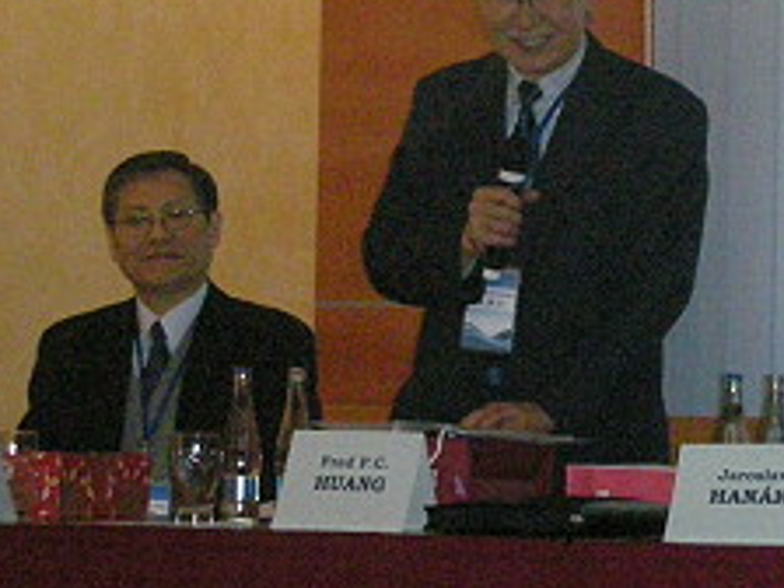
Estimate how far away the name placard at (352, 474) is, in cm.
603.0
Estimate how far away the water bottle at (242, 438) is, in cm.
622.9
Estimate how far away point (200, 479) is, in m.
6.159
